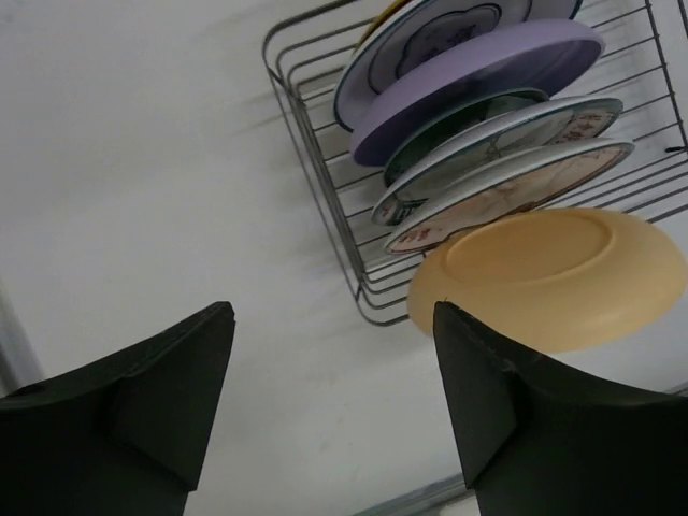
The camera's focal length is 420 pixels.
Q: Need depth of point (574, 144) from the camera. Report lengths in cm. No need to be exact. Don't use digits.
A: Twenty-five centimetres
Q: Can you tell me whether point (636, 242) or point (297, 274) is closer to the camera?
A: Point (636, 242)
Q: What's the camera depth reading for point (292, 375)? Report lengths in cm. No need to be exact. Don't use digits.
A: Forty-five centimetres
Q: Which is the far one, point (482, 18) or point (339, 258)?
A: Point (339, 258)
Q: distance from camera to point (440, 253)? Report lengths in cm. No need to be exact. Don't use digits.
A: Thirty-five centimetres
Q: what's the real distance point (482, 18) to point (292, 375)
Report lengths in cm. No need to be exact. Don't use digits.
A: Thirty-seven centimetres
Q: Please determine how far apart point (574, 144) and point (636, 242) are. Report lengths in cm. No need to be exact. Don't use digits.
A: Nine centimetres
